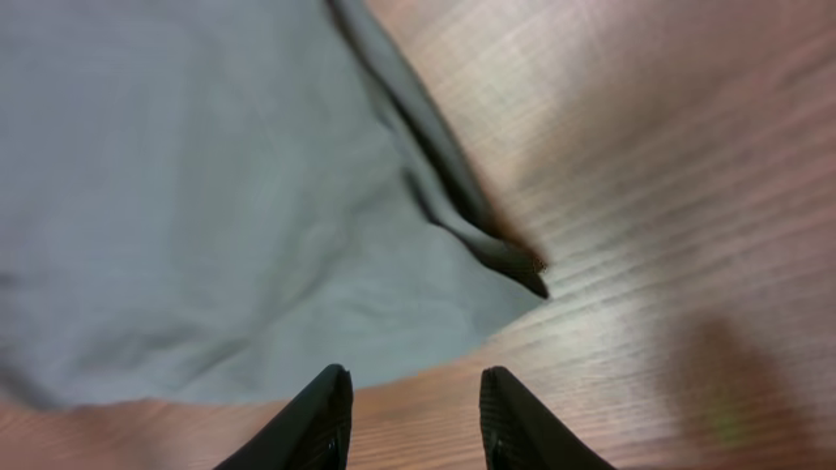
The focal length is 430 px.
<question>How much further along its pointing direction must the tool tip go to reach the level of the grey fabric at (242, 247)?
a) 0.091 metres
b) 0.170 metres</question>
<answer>b</answer>
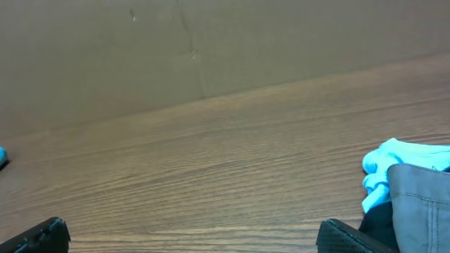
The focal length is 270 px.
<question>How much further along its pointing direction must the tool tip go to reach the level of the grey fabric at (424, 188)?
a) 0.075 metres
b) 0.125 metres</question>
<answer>b</answer>
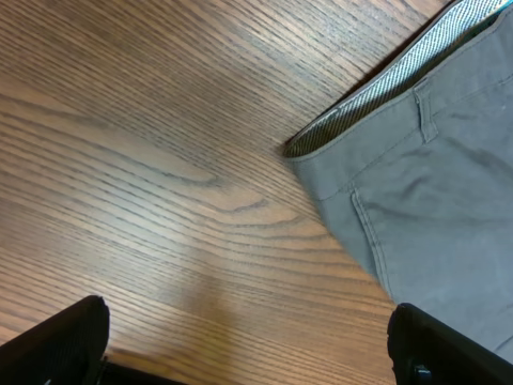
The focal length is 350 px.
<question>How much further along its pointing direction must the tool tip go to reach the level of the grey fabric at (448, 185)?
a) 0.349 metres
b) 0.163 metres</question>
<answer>b</answer>
